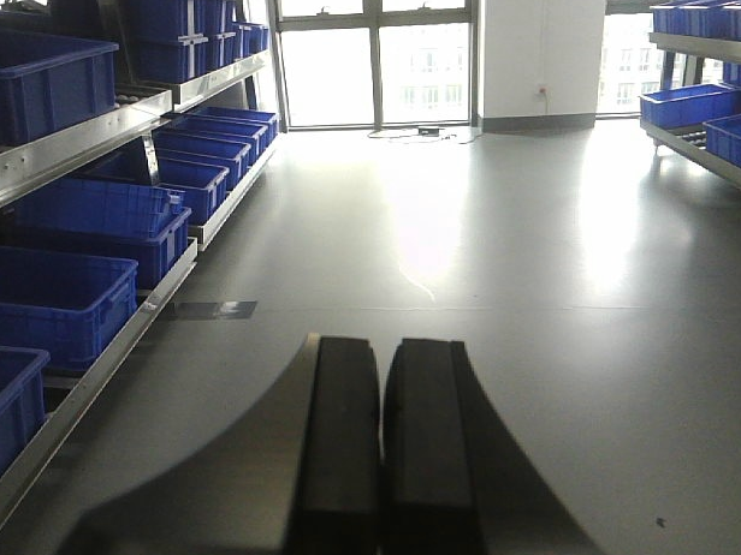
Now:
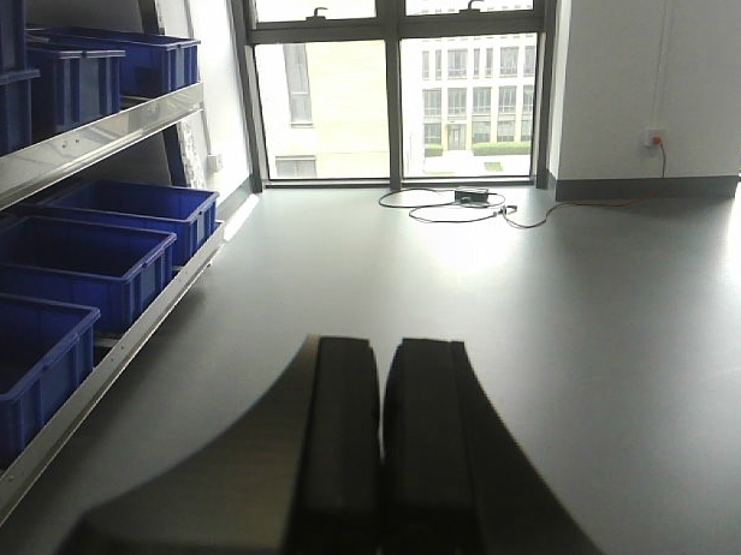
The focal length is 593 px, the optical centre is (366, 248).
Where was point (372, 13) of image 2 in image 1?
[360, 10]
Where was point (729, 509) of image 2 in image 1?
[665, 457]
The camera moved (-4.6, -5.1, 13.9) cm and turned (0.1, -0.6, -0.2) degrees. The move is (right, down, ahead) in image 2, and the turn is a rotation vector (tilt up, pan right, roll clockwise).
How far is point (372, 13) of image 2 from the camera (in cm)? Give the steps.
Match in image 1: (360, 10)
Lens distortion: small
Without the rotation = (360, 10) rotated by (-0.1, 0.6, 0.2) degrees = (367, 11)
Shift in x = 367 - 372 = -5 px, too small to triangulate
Estimated depth: about 319.1 cm
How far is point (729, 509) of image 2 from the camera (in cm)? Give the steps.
Match in image 1: (665, 457)
Lens distortion: small
Without the rotation = (665, 457) rotated by (-0.1, 0.6, 0.2) degrees = (672, 460)
Shift in x = 672 - 729 = -57 px
Pixels from centre = 672 - 366 = 306 px
Depth = (focal length * move right - pixels from centre * move ahead) / shift = (593 * (-4.6) - 306 * 13.9) / (-57) = (-2727.8 - 4253.4) / (-57) = -6981.2 / (-57) = 122.5 cm
